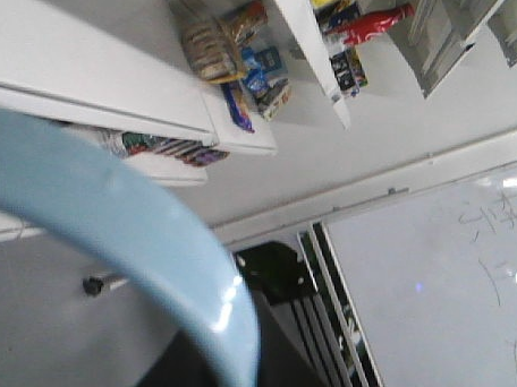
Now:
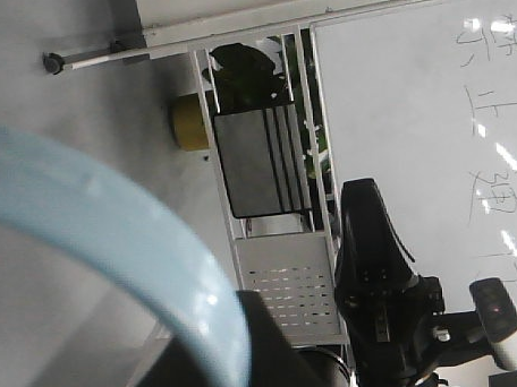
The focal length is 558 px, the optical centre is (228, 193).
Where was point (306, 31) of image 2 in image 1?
[318, 226]
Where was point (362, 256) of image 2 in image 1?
moved
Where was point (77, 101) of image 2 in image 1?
[116, 317]
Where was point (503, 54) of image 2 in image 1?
[507, 228]
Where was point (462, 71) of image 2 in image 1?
[472, 247]
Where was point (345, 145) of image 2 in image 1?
[376, 326]
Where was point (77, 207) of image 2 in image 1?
moved
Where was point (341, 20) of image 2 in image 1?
[349, 215]
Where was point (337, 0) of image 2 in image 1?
[341, 197]
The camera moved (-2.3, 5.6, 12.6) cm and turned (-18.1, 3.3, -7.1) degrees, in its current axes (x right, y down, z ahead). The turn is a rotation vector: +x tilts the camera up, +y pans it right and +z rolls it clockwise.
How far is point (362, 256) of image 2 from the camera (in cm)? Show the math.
Same point in image 1: it moved, so can't triangulate
Depth by eye ≈ 39.2 cm
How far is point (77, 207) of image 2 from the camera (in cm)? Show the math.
Same point in image 1: it moved, so can't triangulate
Depth by eye ≈ 7.2 cm
